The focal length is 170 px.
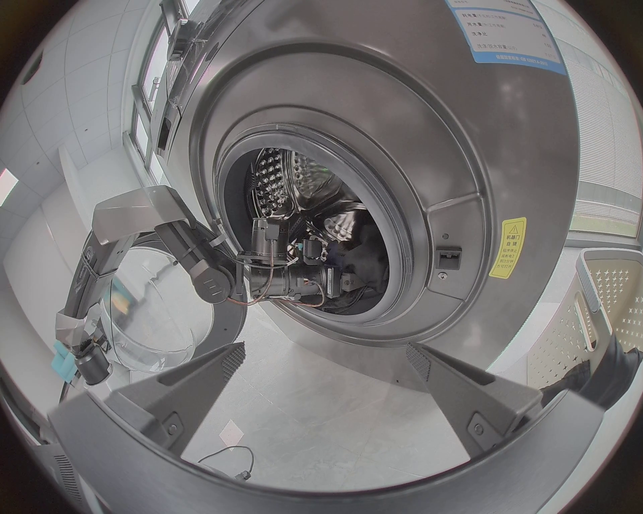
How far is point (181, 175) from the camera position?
27.8 cm

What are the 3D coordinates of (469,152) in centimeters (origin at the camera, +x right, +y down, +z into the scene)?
(8.8, -6.2, 7.4)

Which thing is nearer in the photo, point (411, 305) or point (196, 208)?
point (411, 305)

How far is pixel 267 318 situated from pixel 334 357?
1.489ft

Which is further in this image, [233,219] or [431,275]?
[233,219]

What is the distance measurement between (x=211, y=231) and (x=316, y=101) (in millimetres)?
339

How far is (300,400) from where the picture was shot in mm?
453

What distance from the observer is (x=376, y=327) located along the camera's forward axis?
0.845 ft

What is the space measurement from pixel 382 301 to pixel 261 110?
9.79 inches

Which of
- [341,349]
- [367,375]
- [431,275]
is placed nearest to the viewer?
[431,275]

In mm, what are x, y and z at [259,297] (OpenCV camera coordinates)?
(-95, 61, 247)

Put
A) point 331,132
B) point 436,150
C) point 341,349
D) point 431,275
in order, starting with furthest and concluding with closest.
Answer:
point 341,349, point 431,275, point 331,132, point 436,150

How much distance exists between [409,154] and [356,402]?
0.58m

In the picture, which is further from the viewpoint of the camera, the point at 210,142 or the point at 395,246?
the point at 210,142

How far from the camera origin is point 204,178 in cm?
24.7

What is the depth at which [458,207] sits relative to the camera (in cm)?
10.1

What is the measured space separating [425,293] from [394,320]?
2.92 inches

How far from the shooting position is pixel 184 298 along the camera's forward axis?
1.010ft

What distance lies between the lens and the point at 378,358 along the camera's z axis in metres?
0.32

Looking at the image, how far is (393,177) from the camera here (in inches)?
4.60

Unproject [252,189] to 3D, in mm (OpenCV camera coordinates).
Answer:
(-129, -124, 298)

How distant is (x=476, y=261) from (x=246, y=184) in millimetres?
334

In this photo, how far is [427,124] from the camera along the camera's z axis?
0.260 ft
